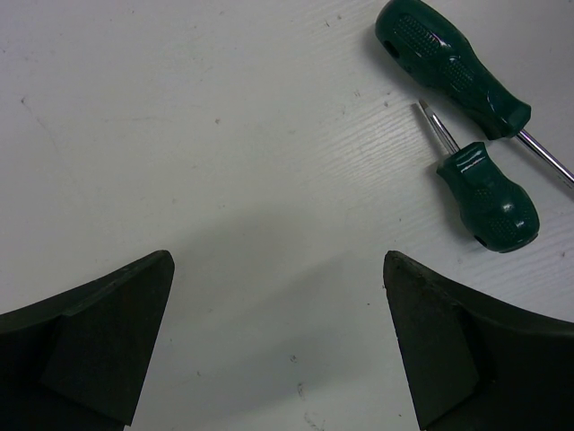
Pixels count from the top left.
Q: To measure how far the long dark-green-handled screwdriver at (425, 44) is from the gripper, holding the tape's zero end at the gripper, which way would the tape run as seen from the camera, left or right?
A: right
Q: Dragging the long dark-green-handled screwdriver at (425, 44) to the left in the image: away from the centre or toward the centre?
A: toward the centre
